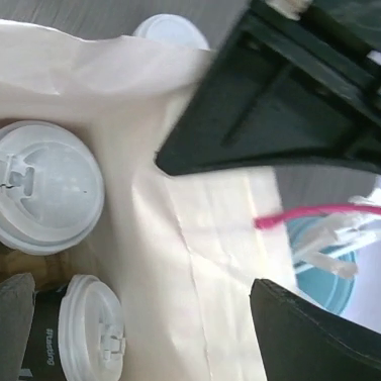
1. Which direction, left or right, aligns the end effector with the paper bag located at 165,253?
right
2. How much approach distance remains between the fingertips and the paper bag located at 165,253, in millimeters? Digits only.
56
